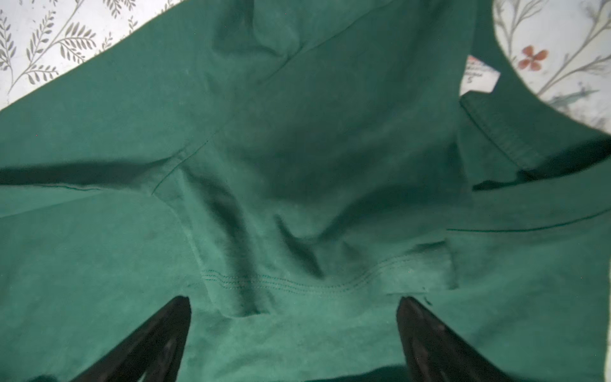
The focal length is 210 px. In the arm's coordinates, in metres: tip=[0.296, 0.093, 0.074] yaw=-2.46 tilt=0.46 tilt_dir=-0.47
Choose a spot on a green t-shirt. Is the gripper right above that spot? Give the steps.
Green t-shirt: at (262, 163)
Spot straight below the gripper: (304, 272)
Error right in the picture ≈ -0.030 m
Error up in the picture ≈ 0.062 m
Picture right, in the arm's axes = (cos(yaw), sin(yaw)) = (cos(-2.46), sin(-2.46)) = (-0.777, -0.630)
Picture up, in the arm's axes = (-sin(yaw), cos(yaw)) = (0.630, -0.777)
Move = error right × picture right + error up × picture up = -0.030 × (-0.777, -0.630) + 0.062 × (0.630, -0.777) = (0.062, -0.029) m
Goal = tip + move = (0.296, 0.093) + (0.062, -0.029) = (0.358, 0.064) m
Distance to move = √(0.062² + (-0.029)²) = 0.068 m
Lined up (within 0.02 m)? 0.068 ≥ 0.02, so no
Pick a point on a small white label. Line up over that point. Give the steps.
Small white label: at (480, 77)
Spot straight below the gripper: (304, 272)
Error right in the picture ≈ 0.096 m
Error up in the picture ≈ 0.105 m
Picture right, in the arm's axes = (cos(yaw), sin(yaw)) = (cos(-2.46), sin(-2.46)) = (-0.777, -0.630)
Picture up, in the arm's axes = (-sin(yaw), cos(yaw)) = (0.630, -0.777)
Move = error right × picture right + error up × picture up = 0.096 × (-0.777, -0.630) + 0.105 × (0.630, -0.777) = (-0.008, -0.142) m
Goal = tip + move = (0.296, 0.093) + (-0.008, -0.142) = (0.288, -0.049) m
Distance to move = √((-0.008)² + (-0.142)²) = 0.142 m
Lined up before the move (within 0.02 m)? 0.142 ≥ 0.02, so no
